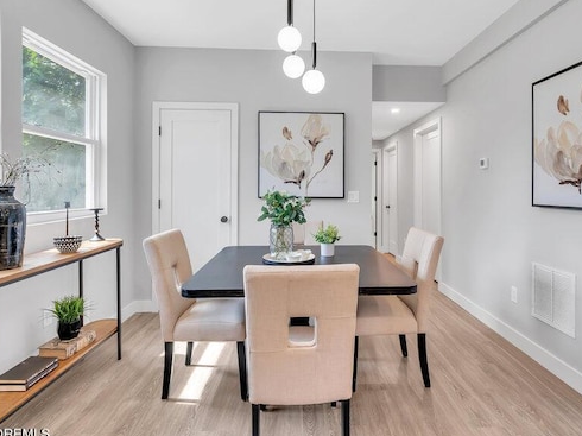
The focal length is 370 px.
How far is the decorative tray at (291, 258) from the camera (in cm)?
216.6
